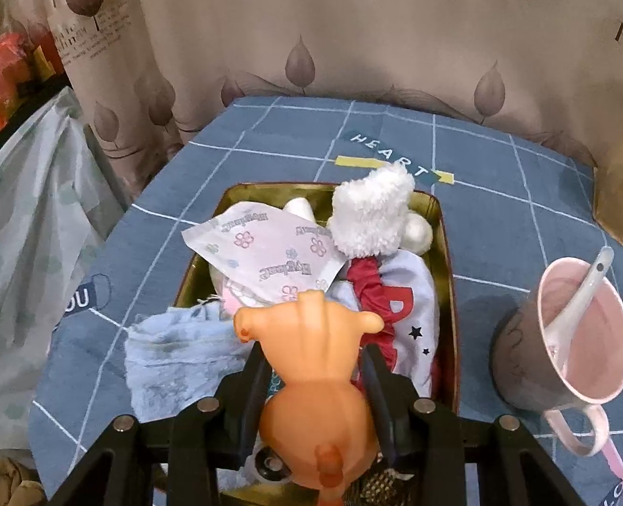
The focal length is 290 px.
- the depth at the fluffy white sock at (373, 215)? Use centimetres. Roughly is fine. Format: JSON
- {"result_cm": 18}
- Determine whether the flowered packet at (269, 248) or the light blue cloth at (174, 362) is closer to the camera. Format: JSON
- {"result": "light blue cloth"}
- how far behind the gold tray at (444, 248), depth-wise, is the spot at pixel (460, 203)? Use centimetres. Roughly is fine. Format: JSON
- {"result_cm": 8}
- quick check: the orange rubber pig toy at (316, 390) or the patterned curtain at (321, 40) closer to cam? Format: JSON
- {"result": "orange rubber pig toy"}
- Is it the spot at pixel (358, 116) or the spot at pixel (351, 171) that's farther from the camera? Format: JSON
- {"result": "spot at pixel (358, 116)"}
